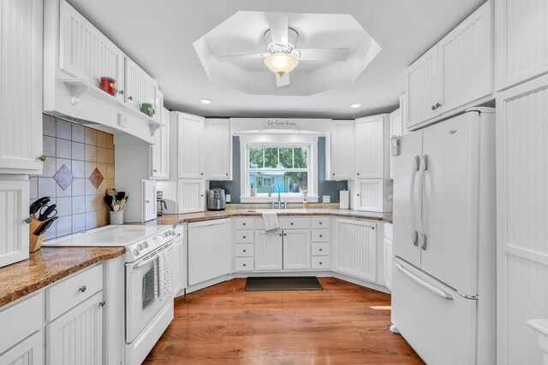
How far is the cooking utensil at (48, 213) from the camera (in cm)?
161.3
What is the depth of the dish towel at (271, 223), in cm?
339.5
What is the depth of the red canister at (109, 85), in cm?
178.6
